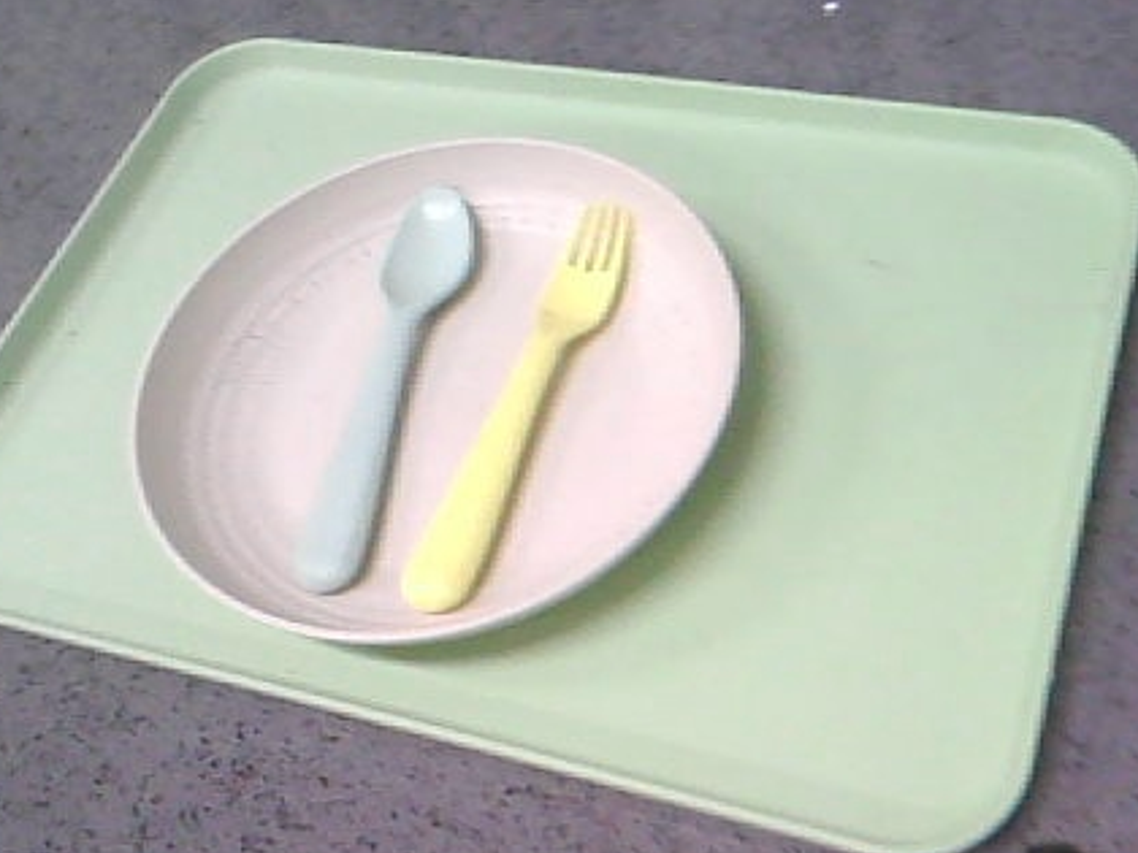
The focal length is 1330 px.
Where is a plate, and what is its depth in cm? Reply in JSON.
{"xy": [253, 372], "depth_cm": 47.4}
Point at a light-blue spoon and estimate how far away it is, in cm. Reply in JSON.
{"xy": [429, 264], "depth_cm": 48.1}
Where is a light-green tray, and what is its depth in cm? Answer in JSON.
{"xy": [819, 656], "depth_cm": 38.1}
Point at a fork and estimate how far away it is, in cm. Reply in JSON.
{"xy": [445, 567], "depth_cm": 40.7}
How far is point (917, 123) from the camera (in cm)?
47.1
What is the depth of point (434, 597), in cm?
40.2
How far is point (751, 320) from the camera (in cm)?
45.0
